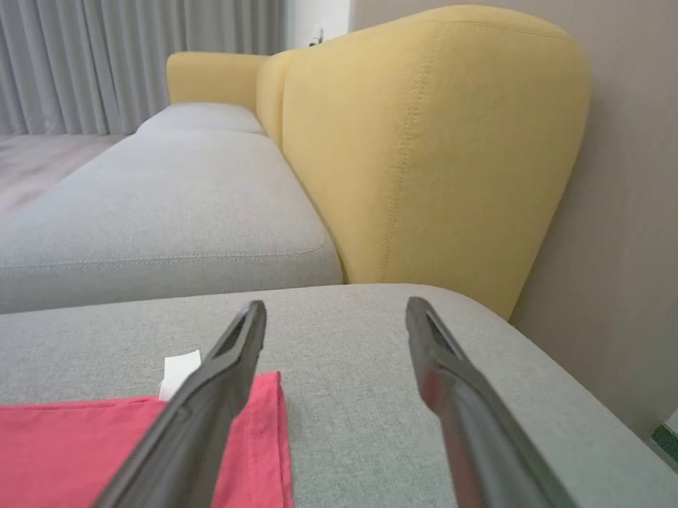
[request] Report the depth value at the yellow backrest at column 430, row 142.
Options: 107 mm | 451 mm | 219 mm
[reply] 451 mm
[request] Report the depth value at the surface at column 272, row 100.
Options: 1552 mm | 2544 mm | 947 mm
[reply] 1552 mm
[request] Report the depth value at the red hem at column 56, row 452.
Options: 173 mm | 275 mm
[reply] 173 mm
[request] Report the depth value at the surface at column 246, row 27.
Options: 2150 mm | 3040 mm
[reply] 3040 mm
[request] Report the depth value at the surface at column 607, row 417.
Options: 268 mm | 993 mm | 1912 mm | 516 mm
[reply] 268 mm
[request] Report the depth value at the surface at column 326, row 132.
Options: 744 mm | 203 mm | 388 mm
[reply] 744 mm
